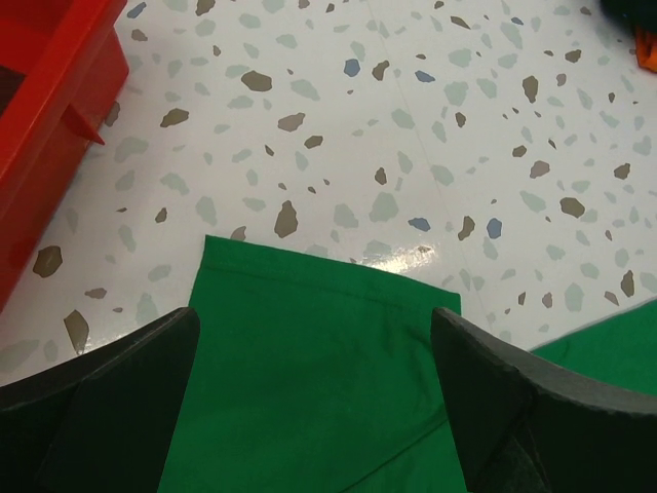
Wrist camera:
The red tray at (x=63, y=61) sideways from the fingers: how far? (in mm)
111 mm to the left.

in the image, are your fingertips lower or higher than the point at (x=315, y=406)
Higher.

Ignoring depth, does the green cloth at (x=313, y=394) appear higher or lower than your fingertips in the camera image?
Lower.

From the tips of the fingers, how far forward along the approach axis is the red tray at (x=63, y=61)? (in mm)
Around 99 mm.

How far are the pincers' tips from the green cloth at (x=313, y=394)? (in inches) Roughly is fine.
Around 4 in.

